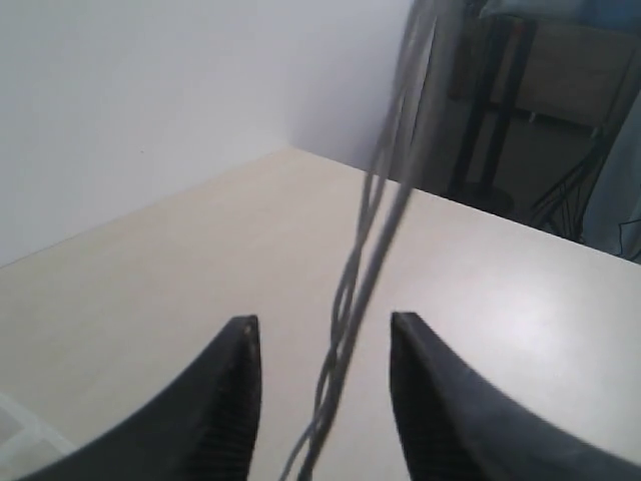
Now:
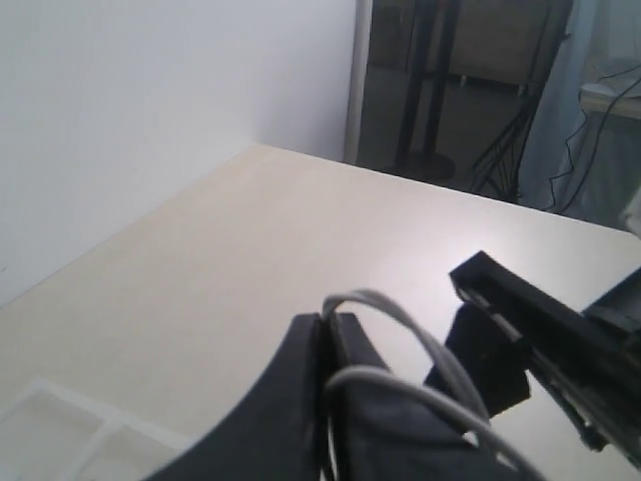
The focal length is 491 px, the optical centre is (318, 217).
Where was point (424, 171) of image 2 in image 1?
[478, 205]
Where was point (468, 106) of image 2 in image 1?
[534, 144]
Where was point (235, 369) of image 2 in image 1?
hidden
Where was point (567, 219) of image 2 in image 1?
[638, 267]
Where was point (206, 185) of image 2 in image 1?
[223, 181]
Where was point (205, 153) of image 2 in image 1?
[227, 147]
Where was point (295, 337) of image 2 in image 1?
on the gripper
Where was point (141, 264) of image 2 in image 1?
[127, 254]
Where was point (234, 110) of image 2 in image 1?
[265, 105]
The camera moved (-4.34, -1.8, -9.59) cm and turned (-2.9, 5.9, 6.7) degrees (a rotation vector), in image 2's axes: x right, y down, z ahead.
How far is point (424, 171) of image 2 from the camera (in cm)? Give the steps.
In image 1: (478, 205)
Lens distortion: small
Corrected for the turn = (478, 205) rotated by (2.9, -5.9, -6.7) degrees = (420, 166)
Disparity in y = 166 - 171 = -5 px, too small to triangulate
Depth by eye ≈ 259.4 cm
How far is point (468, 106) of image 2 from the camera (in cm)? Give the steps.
In image 1: (534, 144)
Lens distortion: small
Corrected for the turn = (534, 144) rotated by (2.9, -5.9, -6.7) degrees = (467, 100)
Disparity in y = 100 - 106 = -6 px, too small to triangulate
Depth by eye ≈ 370.8 cm
